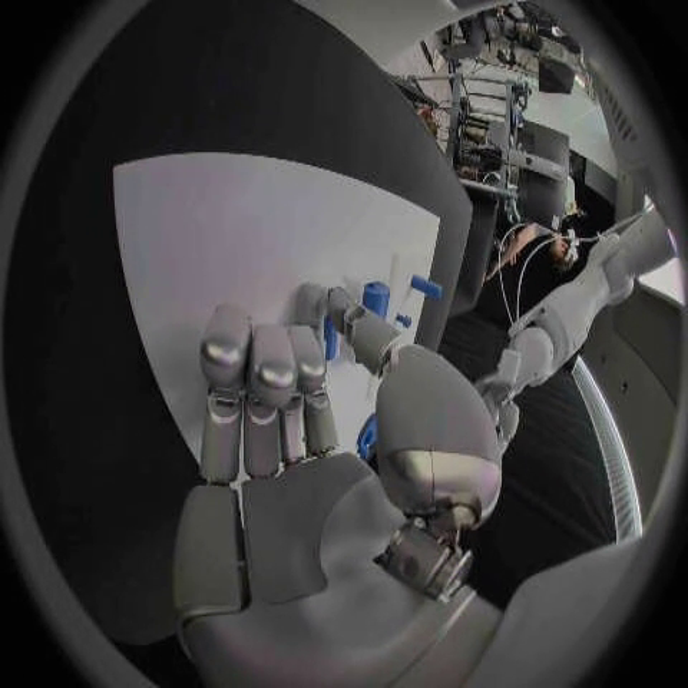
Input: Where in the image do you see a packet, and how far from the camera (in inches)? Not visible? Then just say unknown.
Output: unknown
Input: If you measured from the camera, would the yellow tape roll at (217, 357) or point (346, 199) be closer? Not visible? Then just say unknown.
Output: unknown
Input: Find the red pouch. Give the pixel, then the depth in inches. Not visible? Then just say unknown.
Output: unknown
Input: Estimate how far from the lens the board at (217, 231) is. Not visible? Then just say unknown.
Output: 3.2 inches.
Input: What depth would a depth sensor at the camera report for point (321, 290)?
Output: 5.9 inches.
